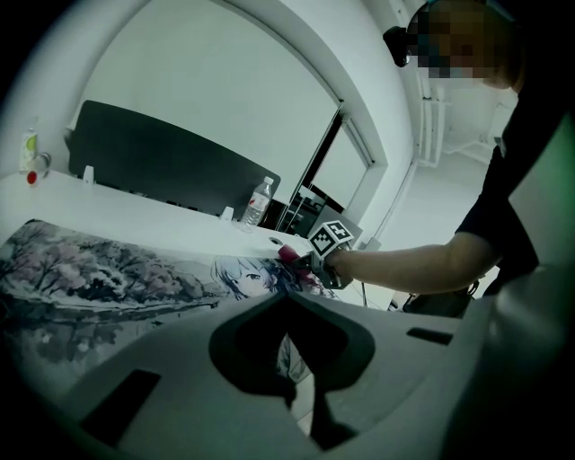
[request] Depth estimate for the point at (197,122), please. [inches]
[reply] ~16.7 in.
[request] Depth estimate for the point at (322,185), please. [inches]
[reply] ~43.4 in.
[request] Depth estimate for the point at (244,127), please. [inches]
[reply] ~21.4 in.
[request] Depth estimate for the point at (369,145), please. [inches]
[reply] ~43.1 in.
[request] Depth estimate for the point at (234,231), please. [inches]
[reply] ~18.9 in.
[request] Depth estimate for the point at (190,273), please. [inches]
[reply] ~8.6 in.
